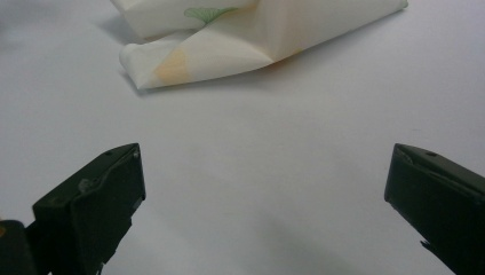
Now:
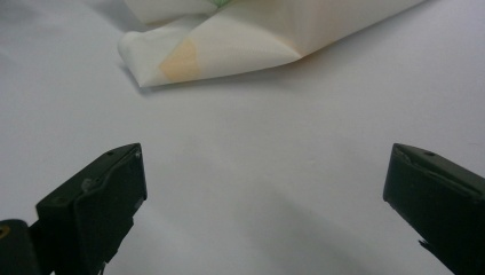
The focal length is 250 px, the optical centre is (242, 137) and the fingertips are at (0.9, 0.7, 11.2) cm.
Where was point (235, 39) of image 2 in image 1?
[218, 48]
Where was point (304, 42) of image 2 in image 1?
[275, 49]
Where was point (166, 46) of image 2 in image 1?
[160, 55]
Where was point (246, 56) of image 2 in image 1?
[228, 62]
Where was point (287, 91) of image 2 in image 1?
[266, 92]
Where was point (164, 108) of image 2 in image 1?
[158, 107]
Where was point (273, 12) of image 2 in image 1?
[252, 26]
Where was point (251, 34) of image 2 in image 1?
[232, 44]
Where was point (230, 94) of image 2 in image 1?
[215, 95]
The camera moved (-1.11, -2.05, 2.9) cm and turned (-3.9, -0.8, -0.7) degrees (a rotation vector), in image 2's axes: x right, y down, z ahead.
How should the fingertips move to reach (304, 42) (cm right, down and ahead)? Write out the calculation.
In image 1: (275, 49)
Lens distortion: small
Without the rotation = (275, 49) rotated by (3.9, 0.8, 0.7) degrees = (281, 30)
Parallax in x = 281 - 304 = -23 px
Pixels from centre = 281 - 242 = 39 px
Depth = (focal length * move right - pixels from centre * move ahead) / parallax = (250 * (-1.11) - 39 * 2.9) / (-23) = (-277.5 - 113.1) / (-23) = -390.6 / (-23) = 17.0 cm
Right of the camera = (x - centre x) * depth / focal length = (304 - 242) * 17.0 / 250 = 4.2 cm
Down from the camera = (y - centre y) * depth / focal length = (42 - 137) * 17.0 / 250 = -6.5 cm
Offset = (right, down, depth) - fingertips = (4.2, -6.5, 17.0) - (0.9, 0.7, 11.2) = (3.3, -7.2, 5.8) cm
If I closed now, would that point be between the fingertips? no
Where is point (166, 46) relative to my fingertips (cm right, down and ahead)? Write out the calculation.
In image 1: (160, 55)
Lens distortion: small
Without the rotation = (160, 55) rotated by (3.9, 0.8, 0.7) degrees = (163, 35)
Parallax in y = 35 - 46 = -11 px
Pixels from centre = 35 - 137 = -102 px
Depth = (focal length * move down - pixels from centre * move ahead) / parallax = (250 * (-2.05) - (-102) * 2.9) / (-11) = (-512.5 - (-295.8)) / (-11) = -216.7 / (-11) = 19.7 cm
Right of the camera = (x - centre x) * depth / focal length = (166 - 242) * 19.7 / 250 = -6.0 cm
Down from the camera = (y - centre y) * depth / focal length = (46 - 137) * 19.7 / 250 = -7.2 cm
Offset = (right, down, depth) - fingertips = (-6.0, -7.2, 19.7) - (0.9, 0.7, 11.2) = (-6.9, -7.9, 8.5) cm
If I closed now, would that point be between the fingertips? no
